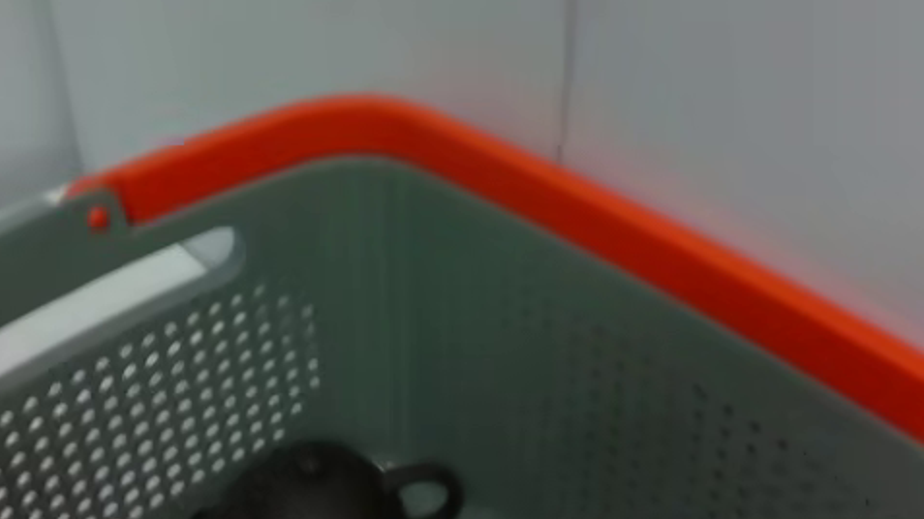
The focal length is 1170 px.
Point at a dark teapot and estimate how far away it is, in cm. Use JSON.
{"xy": [318, 514], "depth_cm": 46.5}
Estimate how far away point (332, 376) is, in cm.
52.7
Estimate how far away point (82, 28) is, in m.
0.72
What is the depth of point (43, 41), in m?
0.76
